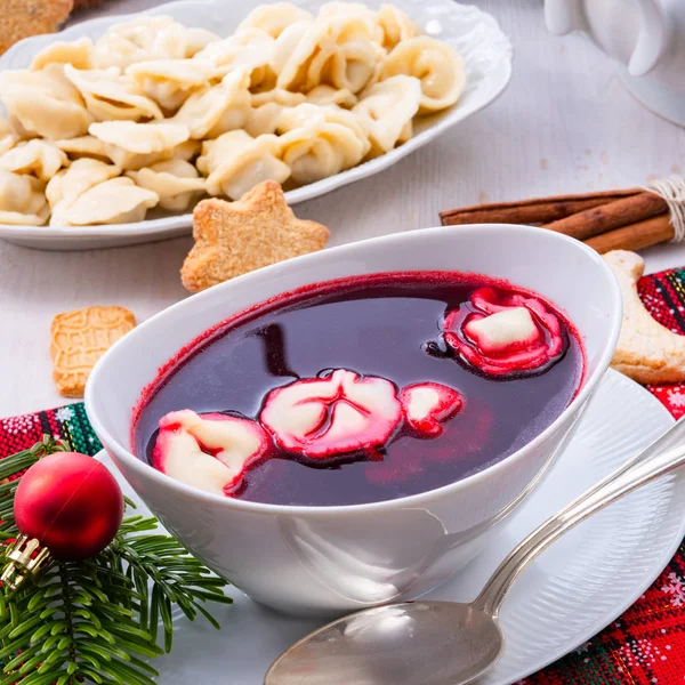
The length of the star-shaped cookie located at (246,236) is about two inches.
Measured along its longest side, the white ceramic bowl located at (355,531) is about five inches.
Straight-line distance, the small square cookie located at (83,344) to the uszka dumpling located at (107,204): three inches.
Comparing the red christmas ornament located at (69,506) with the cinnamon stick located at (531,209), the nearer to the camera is the red christmas ornament.
